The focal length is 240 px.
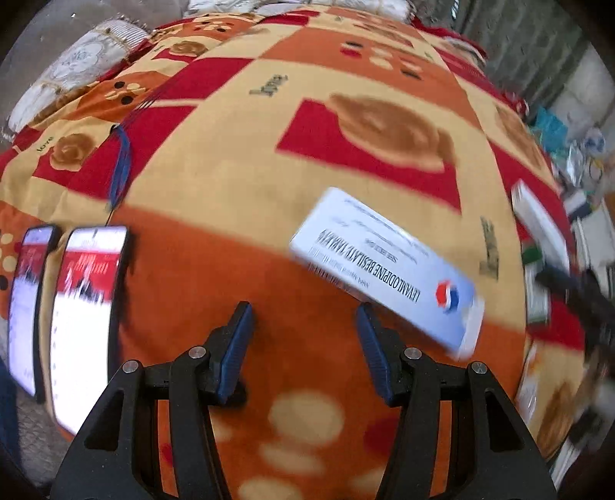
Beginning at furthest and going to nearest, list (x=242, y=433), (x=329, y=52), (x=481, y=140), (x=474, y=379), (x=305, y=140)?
(x=329, y=52), (x=481, y=140), (x=305, y=140), (x=242, y=433), (x=474, y=379)

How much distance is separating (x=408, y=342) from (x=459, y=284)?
46 mm

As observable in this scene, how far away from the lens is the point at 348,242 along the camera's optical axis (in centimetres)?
12.1

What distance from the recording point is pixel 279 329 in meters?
0.121

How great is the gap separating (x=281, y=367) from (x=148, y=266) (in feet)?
0.332

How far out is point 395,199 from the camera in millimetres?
161

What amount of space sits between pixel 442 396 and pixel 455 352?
0.056 m

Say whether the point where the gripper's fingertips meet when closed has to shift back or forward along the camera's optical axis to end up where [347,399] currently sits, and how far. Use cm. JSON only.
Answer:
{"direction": "back", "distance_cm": 2.3}

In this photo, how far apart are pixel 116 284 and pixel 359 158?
19.7 cm

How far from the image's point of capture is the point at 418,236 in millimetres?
151

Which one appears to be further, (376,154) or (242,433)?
(376,154)

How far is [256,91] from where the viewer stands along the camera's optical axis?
0.205 meters

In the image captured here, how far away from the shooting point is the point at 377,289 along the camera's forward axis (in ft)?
0.373

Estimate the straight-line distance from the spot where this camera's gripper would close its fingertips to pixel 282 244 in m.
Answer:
0.042

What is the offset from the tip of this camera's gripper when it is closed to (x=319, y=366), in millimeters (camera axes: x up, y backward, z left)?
(-26, 16, -8)

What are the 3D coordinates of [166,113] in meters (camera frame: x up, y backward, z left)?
(0.146, -0.187, 0.145)

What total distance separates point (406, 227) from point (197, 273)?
0.138 metres

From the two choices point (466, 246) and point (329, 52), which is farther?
point (329, 52)

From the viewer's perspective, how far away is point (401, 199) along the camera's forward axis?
162 millimetres

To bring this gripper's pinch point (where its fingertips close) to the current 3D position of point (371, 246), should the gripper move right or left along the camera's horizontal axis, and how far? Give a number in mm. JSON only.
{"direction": "right", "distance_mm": 35}

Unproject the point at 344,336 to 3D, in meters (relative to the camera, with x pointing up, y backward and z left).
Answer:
(-0.046, -0.122, -0.022)

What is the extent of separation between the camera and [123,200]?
14.3 cm

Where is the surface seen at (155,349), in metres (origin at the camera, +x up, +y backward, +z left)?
(-0.056, -0.107, 0.084)

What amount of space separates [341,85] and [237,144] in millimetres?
151

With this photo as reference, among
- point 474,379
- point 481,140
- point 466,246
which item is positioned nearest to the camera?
point 474,379

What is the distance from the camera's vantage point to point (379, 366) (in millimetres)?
76

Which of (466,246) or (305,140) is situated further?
(305,140)
